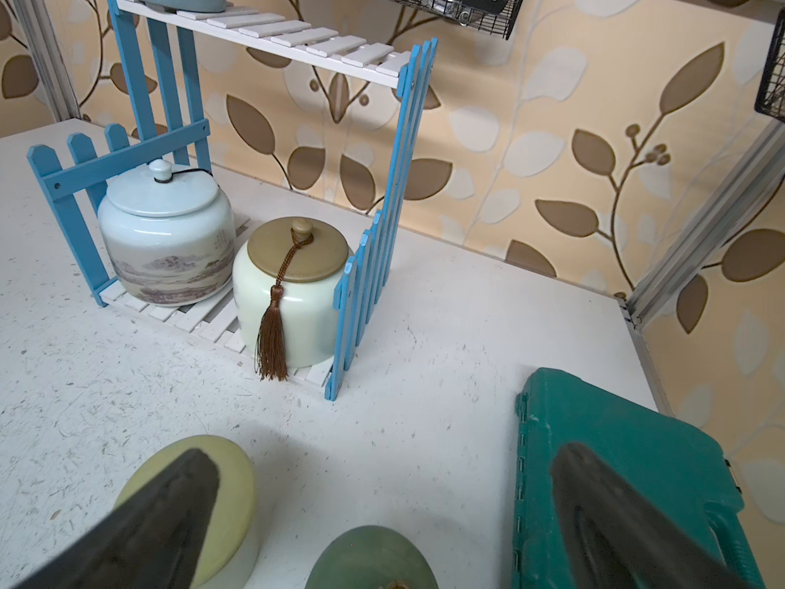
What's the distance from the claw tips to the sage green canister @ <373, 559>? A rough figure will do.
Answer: ~6 in
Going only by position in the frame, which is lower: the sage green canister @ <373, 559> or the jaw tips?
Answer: the sage green canister @ <373, 559>
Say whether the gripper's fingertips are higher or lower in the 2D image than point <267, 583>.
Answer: higher
